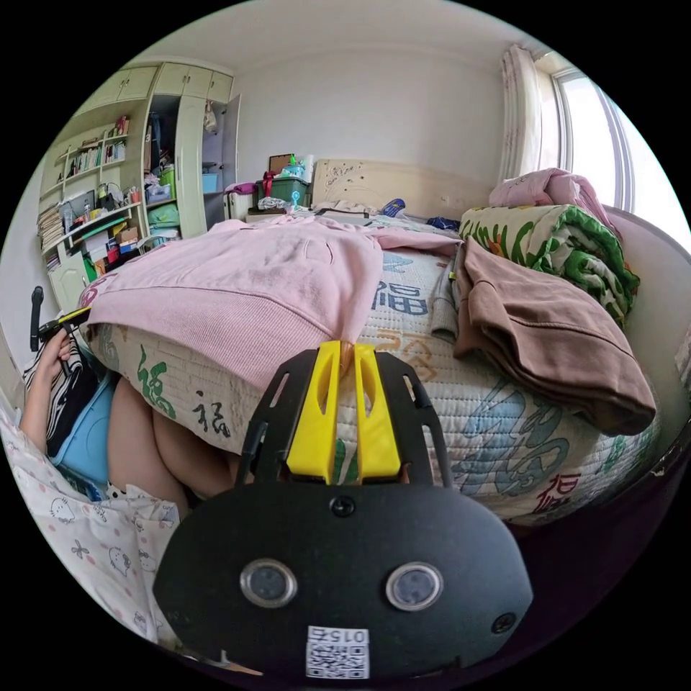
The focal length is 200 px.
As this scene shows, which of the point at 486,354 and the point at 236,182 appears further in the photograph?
the point at 236,182

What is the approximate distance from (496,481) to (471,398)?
15.4 centimetres

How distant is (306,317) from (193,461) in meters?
0.695

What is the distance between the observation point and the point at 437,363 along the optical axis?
10.71 inches

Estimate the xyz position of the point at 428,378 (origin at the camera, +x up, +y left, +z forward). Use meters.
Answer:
(-0.036, -0.117, 0.258)

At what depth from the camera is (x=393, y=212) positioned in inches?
110.55

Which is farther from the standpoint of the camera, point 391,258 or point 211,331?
point 391,258

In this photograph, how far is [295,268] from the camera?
371 millimetres

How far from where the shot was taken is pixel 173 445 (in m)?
0.525

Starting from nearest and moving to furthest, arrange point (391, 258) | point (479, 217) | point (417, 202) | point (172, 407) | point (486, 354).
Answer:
point (486, 354)
point (172, 407)
point (391, 258)
point (479, 217)
point (417, 202)

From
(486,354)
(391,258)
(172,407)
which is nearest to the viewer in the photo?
(486,354)

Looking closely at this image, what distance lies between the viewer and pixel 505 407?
0.229 metres

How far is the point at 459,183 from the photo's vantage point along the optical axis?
7.754 ft

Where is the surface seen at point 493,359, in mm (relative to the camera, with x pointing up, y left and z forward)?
(-11, -211, 238)

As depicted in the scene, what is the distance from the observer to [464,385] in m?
0.250

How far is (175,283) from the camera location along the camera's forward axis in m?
0.351

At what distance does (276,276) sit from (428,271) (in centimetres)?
46.2

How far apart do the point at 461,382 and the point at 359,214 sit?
9.826 feet

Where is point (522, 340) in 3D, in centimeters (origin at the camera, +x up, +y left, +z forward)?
(1.9, -28.9, 24.8)

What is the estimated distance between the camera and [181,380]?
1.039 ft

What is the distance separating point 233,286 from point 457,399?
0.402 metres

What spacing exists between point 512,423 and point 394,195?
3804 millimetres

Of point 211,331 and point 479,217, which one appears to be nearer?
point 211,331
